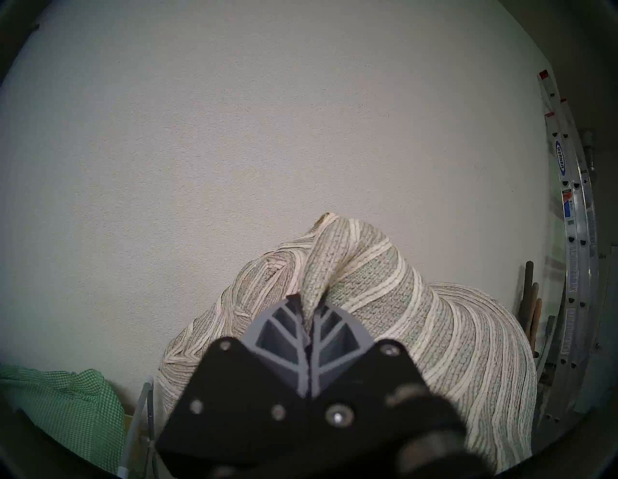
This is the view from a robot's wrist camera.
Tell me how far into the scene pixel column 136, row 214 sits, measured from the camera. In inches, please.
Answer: 17.4
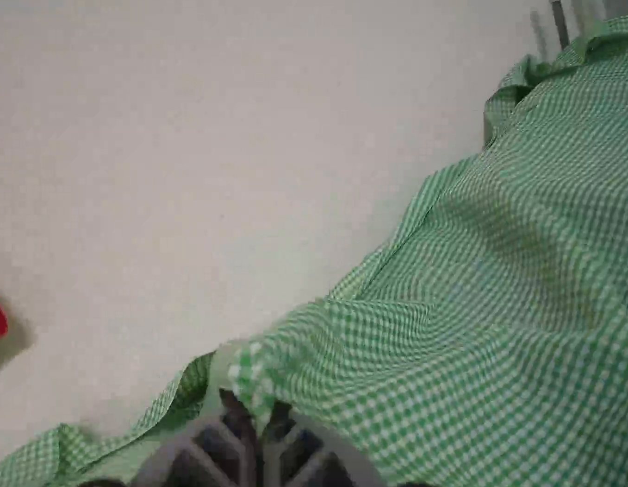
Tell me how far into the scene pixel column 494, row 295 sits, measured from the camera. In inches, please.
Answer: 12.1
